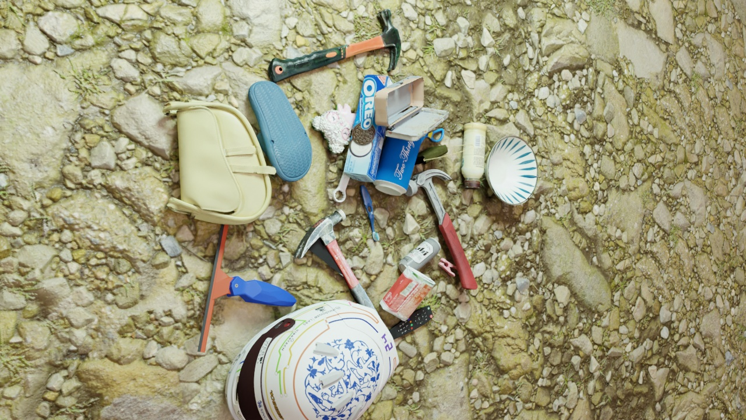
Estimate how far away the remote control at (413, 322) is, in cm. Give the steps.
Opposite edges: (391, 333), (432, 310)
Physical span across the view ~ 11.0 cm
Span in pixels = sqrt((432 - 391)**2 + (333 - 310)**2) = 47 px
Focal length ~ 530 px
Distance from the camera = focal length * physical span / span in pixels = 530 * 11.0 / 47 = 124.0 cm
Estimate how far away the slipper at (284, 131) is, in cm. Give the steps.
Opposite edges: (255, 82), (302, 177)
Physical span across the view ~ 21.2 cm
Span in pixels = sqrt((302 - 255)**2 + (177 - 82)**2) = 106 px
Distance from the camera = focal length * physical span / span in pixels = 530 * 21.2 / 106 = 106.0 cm
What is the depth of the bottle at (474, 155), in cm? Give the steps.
Opposite edges: (475, 122), (471, 188)
Physical span across the view ~ 16.5 cm
Span in pixels = sqrt((475 - 471)**2 + (188 - 122)**2) = 66 px
Distance from the camera = focal length * physical span / span in pixels = 530 * 16.5 / 66 = 132.5 cm
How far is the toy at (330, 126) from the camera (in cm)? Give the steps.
Opposite edges: (315, 116), (342, 152)
Physical span across the view ~ 9.6 cm
Span in pixels = sqrt((342 - 315)**2 + (152 - 116)**2) = 45 px
Distance from the camera = focal length * physical span / span in pixels = 530 * 9.6 / 45 = 113.1 cm
